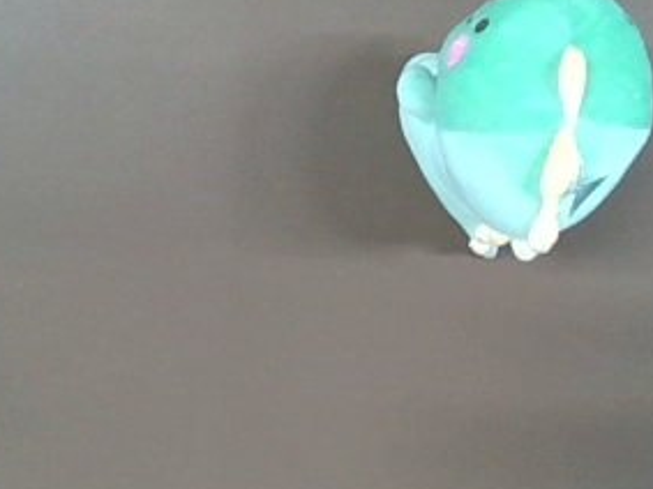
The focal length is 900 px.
Prompt: Depth of the spot at 93,123 from the viewer (cm)? Round it. Reply in plain English.
Response: Around 58 centimeters.

Prompt: is the spot at 603,93 further away than 20 centimeters from cam
Return a boolean.
Response: True

Prompt: Could you tell me how far apart the spot at 169,351 and the spot at 308,301 really are (cm)? Round it. Reply in plain English.
Response: The distance is about 10 centimeters.

